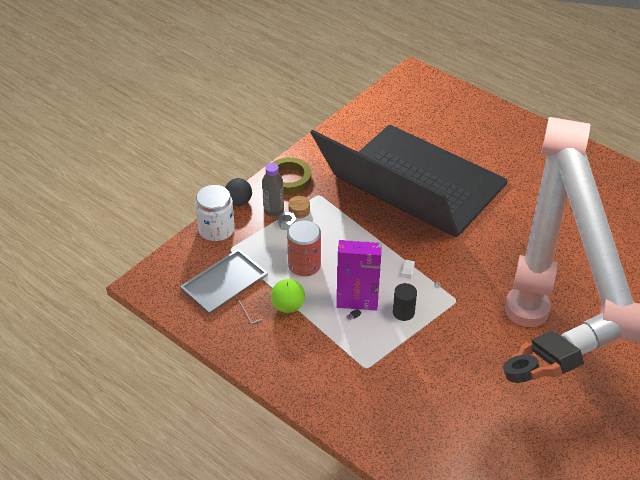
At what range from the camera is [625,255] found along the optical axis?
7.261ft

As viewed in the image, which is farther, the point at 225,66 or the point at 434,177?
the point at 225,66

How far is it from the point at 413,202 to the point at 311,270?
284 millimetres

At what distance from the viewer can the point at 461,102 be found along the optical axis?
2.605 m

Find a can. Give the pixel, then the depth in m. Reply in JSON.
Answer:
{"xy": [304, 248], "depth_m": 2.092}

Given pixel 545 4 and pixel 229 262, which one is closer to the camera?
pixel 229 262

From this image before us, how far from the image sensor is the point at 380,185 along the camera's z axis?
88.29 inches

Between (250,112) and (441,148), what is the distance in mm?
1503

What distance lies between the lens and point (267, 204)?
2.275m

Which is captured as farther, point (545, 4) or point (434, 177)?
point (545, 4)

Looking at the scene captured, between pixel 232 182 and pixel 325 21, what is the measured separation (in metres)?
2.150

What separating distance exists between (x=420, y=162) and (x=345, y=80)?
5.304 feet

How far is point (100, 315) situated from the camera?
10.146ft

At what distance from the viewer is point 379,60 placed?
4.058m

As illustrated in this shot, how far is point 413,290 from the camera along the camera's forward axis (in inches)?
80.52

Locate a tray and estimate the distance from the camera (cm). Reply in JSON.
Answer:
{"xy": [223, 281], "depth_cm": 214.8}

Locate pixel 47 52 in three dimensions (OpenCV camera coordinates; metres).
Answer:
(-1.149, -0.790, 4.093)

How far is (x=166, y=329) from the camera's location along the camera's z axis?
206.0 centimetres

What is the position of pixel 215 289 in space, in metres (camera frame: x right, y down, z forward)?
(-0.229, 0.109, 2.132)
